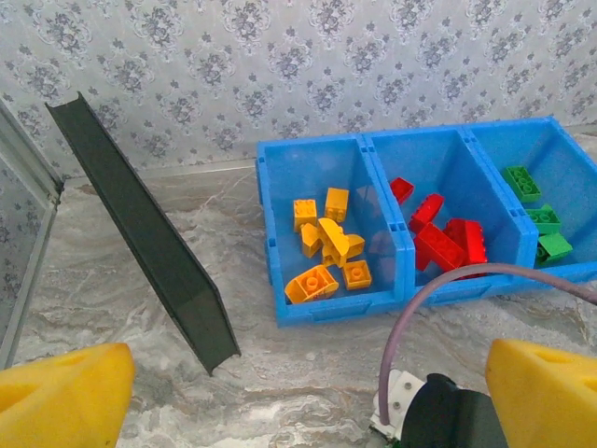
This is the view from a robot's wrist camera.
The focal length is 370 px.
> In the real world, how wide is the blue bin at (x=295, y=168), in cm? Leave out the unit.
15.9
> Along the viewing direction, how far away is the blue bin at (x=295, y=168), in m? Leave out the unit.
0.545
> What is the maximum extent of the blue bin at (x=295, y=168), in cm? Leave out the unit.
24.9
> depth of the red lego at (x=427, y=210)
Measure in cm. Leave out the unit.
54.6
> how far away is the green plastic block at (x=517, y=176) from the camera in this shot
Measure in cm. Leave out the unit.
60.0
